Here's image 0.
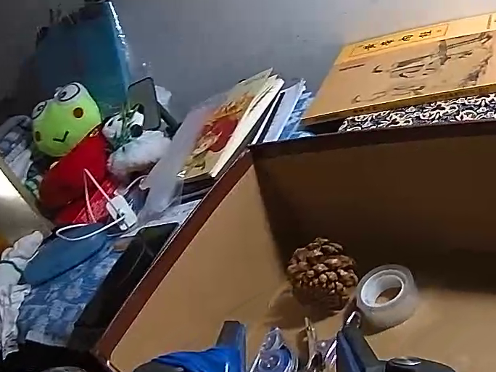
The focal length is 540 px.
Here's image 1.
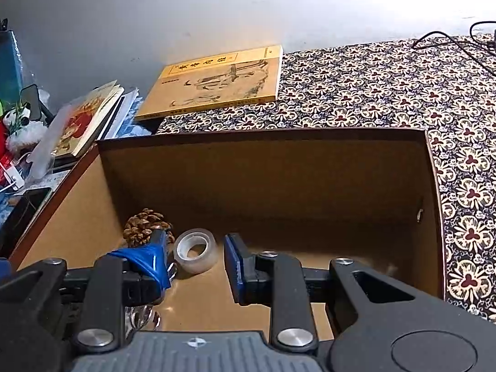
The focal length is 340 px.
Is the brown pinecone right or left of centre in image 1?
left

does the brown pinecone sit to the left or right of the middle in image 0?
right

